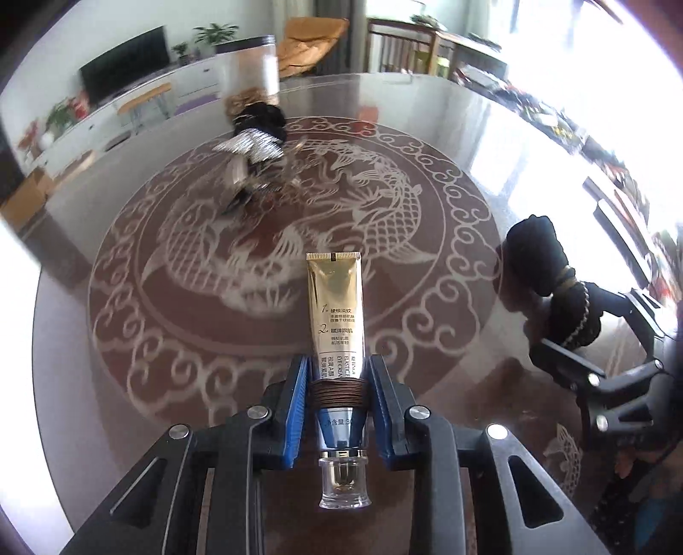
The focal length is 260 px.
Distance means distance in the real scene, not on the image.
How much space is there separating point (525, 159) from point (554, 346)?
35.4 cm

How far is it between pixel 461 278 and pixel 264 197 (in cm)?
16.7

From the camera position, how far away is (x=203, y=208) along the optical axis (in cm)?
19.7

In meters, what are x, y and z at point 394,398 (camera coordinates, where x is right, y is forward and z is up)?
(0.021, 0.089, -0.037)

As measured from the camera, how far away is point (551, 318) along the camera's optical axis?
0.15m

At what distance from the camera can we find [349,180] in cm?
21.9

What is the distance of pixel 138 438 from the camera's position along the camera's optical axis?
10.6 cm

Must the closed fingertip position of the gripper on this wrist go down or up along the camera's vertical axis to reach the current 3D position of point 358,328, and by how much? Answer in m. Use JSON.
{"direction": "up", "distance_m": 0.020}

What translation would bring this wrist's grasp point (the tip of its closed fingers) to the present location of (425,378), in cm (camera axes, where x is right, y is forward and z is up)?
(5.1, 0.6, -1.2)

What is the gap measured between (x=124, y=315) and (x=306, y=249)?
0.14 meters

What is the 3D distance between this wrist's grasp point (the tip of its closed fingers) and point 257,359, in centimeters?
4.4

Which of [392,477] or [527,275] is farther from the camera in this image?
[527,275]

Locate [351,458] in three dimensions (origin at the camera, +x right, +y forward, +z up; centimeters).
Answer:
(0.6, 9.2, -6.6)

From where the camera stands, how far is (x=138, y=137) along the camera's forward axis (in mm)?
299

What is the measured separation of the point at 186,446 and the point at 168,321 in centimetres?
11.1

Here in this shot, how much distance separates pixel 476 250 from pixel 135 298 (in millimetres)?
264

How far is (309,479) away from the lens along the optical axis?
0.353 ft

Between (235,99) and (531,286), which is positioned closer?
(531,286)

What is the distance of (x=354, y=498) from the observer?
83 mm

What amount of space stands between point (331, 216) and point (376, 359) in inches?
4.74

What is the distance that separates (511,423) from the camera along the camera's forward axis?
12.2cm

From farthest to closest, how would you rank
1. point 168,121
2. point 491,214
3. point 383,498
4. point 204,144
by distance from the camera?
point 168,121
point 204,144
point 491,214
point 383,498

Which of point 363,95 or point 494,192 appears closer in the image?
point 494,192

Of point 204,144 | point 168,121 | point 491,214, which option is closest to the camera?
point 491,214

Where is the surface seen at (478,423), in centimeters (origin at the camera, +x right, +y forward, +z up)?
(8.3, 12.3, -7.4)

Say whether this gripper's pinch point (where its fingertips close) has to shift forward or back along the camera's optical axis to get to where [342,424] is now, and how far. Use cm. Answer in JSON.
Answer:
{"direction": "back", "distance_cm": 3.3}

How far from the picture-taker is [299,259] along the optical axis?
17.3 cm
